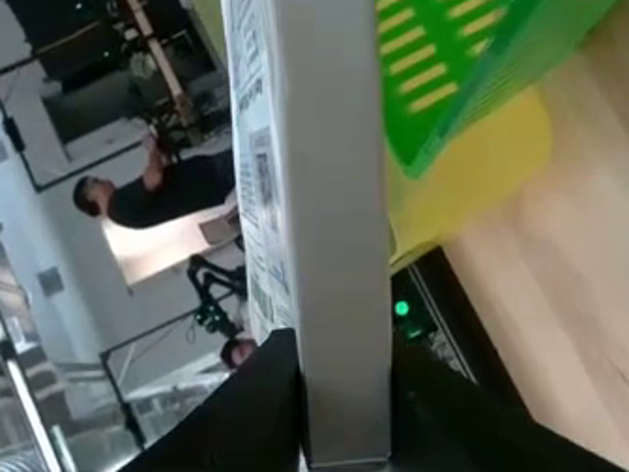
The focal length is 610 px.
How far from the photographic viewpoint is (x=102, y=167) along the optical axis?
3.724 m

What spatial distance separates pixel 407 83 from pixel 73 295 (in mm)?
3982

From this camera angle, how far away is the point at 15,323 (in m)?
3.792

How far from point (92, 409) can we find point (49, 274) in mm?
926

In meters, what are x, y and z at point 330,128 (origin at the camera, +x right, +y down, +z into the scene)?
(0.002, -0.015, 0.083)

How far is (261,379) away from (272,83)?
41mm

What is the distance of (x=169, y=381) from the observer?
391.2cm

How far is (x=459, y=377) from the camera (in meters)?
0.086

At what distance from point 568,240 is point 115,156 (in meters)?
3.768

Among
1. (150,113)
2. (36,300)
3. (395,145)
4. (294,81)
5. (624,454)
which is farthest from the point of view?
(36,300)

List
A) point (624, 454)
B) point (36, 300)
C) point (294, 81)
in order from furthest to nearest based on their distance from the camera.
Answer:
point (36, 300), point (624, 454), point (294, 81)

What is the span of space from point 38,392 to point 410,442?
4270mm

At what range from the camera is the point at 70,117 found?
3566 millimetres

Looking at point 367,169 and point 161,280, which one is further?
point 161,280

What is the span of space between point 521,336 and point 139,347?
3832 millimetres

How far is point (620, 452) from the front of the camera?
0.274 meters

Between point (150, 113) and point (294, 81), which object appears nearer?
point (294, 81)

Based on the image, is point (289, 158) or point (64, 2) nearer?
point (289, 158)

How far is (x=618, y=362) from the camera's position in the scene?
242 millimetres

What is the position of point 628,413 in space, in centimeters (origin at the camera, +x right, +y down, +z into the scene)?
(13.0, 7.4, 25.4)

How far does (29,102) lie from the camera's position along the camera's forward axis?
3.696 meters

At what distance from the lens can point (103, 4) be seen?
3423 millimetres

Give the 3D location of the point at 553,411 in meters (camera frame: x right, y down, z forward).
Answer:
(0.129, 0.095, 0.329)
